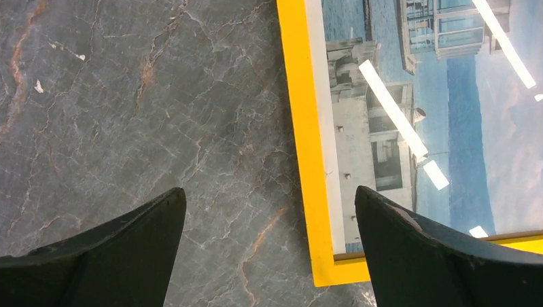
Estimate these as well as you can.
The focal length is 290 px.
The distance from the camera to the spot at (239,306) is 29.2 centimetres.
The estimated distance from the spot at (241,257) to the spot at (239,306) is 5.5 centimetres.
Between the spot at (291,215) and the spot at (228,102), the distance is 11.7 centimetres.
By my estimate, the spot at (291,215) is 27.2 centimetres from the camera.
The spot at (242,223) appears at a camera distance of 27.5 centimetres.
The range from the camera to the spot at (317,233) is 25.7 centimetres.
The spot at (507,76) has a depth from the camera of 23.4 centimetres.
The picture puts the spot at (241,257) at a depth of 28.2 centimetres.
